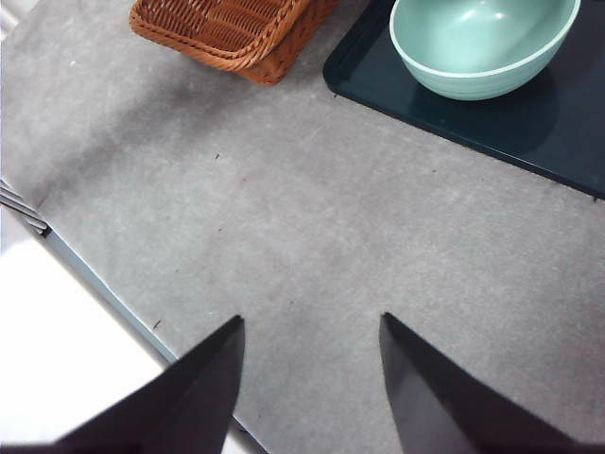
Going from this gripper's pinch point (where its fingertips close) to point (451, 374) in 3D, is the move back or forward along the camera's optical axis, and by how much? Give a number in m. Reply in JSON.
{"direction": "back", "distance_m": 0.037}

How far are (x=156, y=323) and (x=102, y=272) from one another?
84 mm

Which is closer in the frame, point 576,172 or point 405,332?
point 405,332

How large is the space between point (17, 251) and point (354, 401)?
1.240 ft

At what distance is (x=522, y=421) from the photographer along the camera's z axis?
7.1cm

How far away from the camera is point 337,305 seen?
0.987 feet

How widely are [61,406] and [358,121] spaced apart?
33.6 centimetres

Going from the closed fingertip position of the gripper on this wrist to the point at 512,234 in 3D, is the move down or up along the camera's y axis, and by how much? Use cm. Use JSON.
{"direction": "up", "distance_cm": 2.4}

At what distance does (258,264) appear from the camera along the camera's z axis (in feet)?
1.100

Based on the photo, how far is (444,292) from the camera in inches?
11.04

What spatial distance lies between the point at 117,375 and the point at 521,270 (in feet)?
1.006

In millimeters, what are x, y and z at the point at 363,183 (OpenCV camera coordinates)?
(42, -34, 333)

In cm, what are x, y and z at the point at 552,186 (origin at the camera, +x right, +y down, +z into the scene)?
(16.1, -2.6, 28.4)

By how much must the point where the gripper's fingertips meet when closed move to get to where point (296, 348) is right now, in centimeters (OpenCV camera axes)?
(-1.1, 5.6, 17.6)

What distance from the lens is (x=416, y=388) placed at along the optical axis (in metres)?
0.089

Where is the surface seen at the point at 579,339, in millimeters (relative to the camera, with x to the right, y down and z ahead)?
(155, 65, 245)

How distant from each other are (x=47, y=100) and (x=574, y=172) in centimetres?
57.0

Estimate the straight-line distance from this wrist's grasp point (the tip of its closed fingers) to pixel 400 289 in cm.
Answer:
17.9

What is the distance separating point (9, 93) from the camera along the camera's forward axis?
1.874 ft

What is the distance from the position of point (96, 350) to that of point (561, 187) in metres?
0.372

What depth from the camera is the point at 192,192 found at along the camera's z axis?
39.0cm

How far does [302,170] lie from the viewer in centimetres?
35.7

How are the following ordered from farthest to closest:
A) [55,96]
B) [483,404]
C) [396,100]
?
[55,96] → [396,100] → [483,404]

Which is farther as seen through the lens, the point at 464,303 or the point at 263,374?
the point at 263,374

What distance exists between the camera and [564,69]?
0.311 metres

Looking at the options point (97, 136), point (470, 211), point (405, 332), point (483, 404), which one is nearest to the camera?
point (483, 404)

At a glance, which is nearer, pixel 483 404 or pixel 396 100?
pixel 483 404
